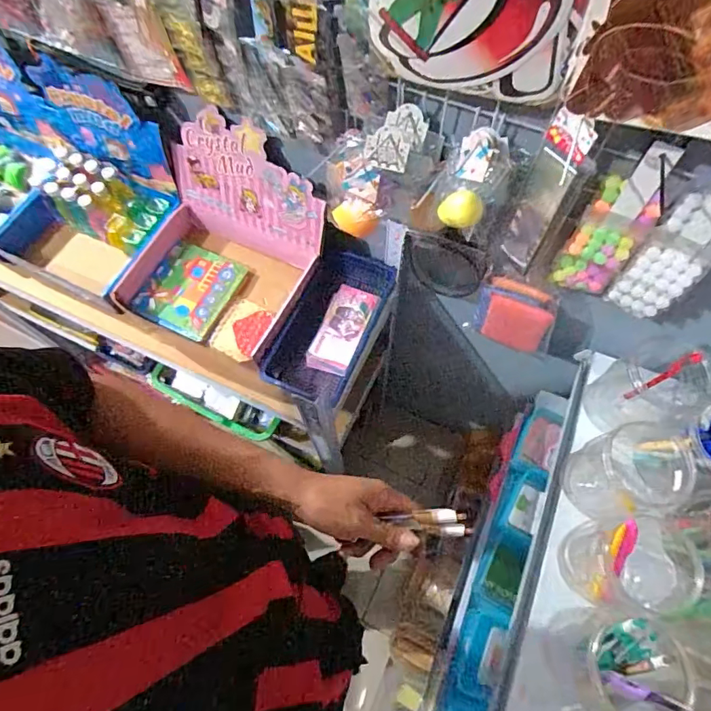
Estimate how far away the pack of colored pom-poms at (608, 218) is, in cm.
53.1
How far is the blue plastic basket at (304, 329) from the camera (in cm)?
77.5
